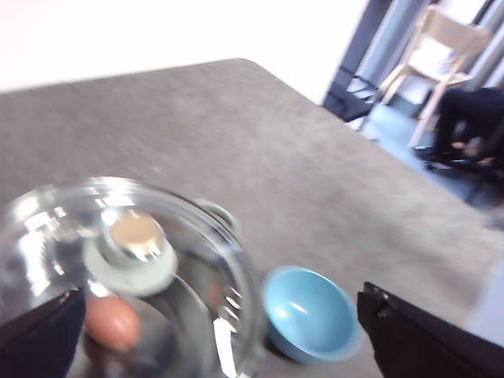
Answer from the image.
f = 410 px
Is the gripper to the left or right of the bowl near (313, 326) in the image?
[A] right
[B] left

[B] left

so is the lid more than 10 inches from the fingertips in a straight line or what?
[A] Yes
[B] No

[B] No

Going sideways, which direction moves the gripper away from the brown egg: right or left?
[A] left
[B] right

[B] right

